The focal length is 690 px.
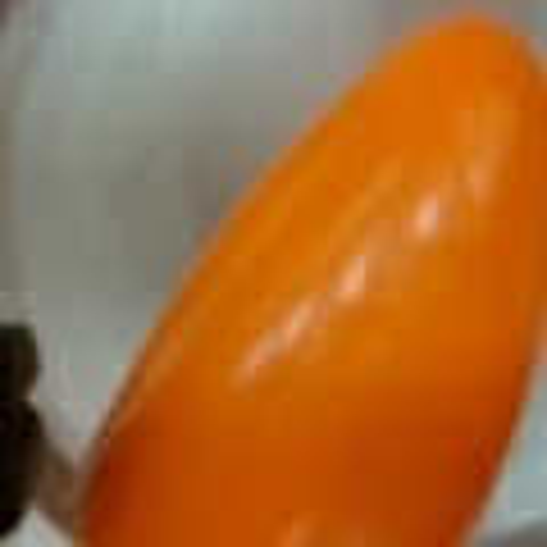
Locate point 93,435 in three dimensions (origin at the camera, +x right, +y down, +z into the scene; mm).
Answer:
(-30, 21, 102)

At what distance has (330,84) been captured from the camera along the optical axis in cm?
8.7

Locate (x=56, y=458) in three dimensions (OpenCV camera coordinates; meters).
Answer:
(-0.035, 0.024, 0.102)

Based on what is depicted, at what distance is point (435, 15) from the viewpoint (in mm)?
84

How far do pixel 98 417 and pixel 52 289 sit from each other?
20mm

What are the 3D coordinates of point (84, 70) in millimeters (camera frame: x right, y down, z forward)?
(-26, -28, 87)

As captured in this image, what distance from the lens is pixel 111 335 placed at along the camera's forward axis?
9.7 centimetres

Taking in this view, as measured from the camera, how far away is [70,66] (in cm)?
8.7

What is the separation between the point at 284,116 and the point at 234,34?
1.1cm

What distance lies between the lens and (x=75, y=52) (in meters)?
0.086

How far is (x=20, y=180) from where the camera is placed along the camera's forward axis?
3.54 inches

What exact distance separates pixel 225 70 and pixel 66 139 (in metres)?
0.022

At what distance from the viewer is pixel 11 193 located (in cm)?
9.0

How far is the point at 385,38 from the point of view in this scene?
0.085 meters

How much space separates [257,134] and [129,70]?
0.057 feet

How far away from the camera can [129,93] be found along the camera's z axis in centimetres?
8.7
